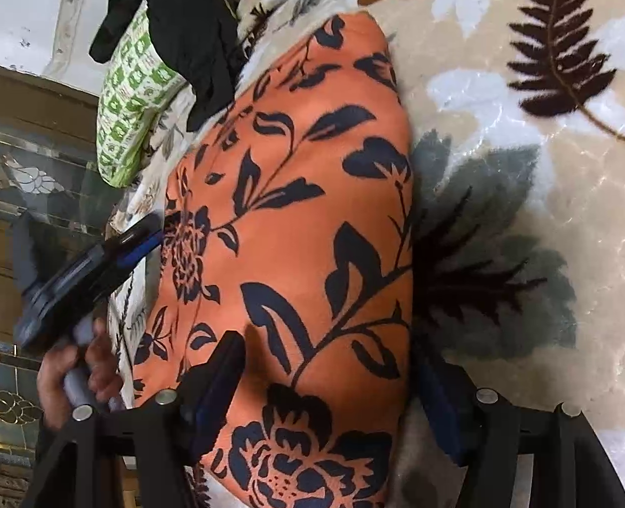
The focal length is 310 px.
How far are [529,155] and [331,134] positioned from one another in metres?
0.093

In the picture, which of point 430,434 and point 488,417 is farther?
point 430,434

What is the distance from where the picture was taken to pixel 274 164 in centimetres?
14.7

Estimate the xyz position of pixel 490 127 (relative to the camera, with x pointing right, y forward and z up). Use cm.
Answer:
(8.8, 12.5, 6.3)

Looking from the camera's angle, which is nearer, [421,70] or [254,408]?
[254,408]

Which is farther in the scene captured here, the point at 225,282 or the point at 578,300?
the point at 225,282

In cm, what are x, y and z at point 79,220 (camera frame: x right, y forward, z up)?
(-92.6, 96.4, 13.1)

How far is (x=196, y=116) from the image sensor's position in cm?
41.4

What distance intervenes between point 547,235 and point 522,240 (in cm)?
1.2

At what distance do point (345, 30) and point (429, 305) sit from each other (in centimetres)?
16.1

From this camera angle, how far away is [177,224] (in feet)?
0.764

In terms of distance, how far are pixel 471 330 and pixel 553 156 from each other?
0.087m

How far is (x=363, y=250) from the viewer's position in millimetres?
113

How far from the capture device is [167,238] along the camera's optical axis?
0.809ft

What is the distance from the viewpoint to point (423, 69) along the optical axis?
16.0cm

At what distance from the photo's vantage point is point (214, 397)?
0.267ft

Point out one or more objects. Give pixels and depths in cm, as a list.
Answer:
- leaf-patterned blanket (567, 201): 9.5 cm

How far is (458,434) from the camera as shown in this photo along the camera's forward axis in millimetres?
63
